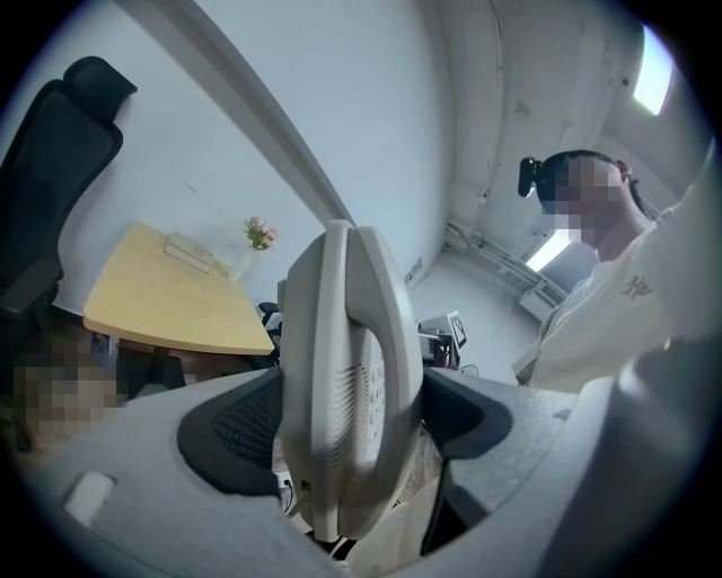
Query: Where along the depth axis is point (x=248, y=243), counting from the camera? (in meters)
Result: Maybe 0.90 m.
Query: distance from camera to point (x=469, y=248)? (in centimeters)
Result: About 297 cm from the camera.
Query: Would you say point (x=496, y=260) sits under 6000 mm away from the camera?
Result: Yep.
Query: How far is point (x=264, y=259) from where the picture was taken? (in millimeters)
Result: I'd estimate 1030 mm.
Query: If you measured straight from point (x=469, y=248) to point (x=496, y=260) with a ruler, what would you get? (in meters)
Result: roughly 0.56 m
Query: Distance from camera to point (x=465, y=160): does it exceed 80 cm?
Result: Yep.
